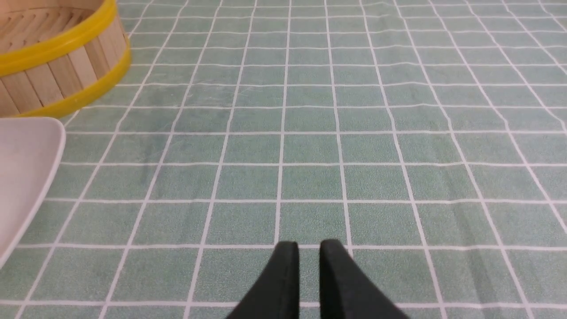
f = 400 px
depth at pixel [351, 128] - 36cm
depth at pixel [544, 50] - 45cm
depth at pixel [413, 220] - 28cm
depth at pixel [216, 73] - 43cm
